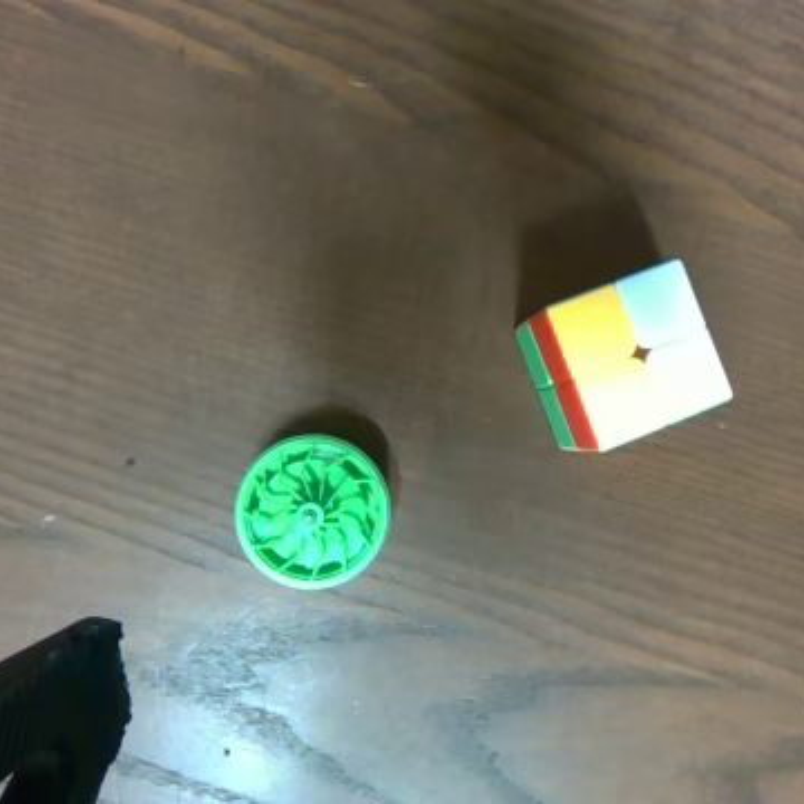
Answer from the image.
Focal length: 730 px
Along the approach vector, what's the offset from the TCP to the multicoloured cube?

approximately 5.7 inches

Along the approach vector, what's the offset from the TCP to the green round toy?

approximately 5.2 inches

Is the multicoloured cube located at the right of the gripper, in this picture?

yes

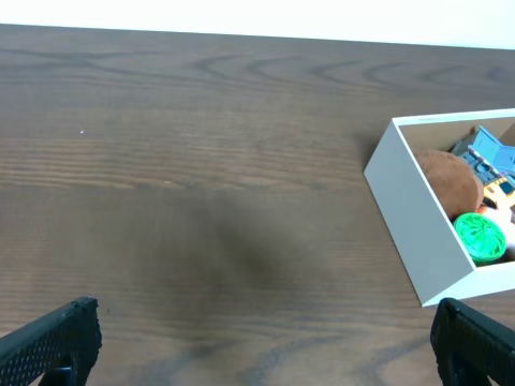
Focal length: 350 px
Along the approach vector, what's the offset from the TCP to the green round toy?

approximately 8.7 inches

Is the green round toy located at the right of the gripper, in this picture?

yes

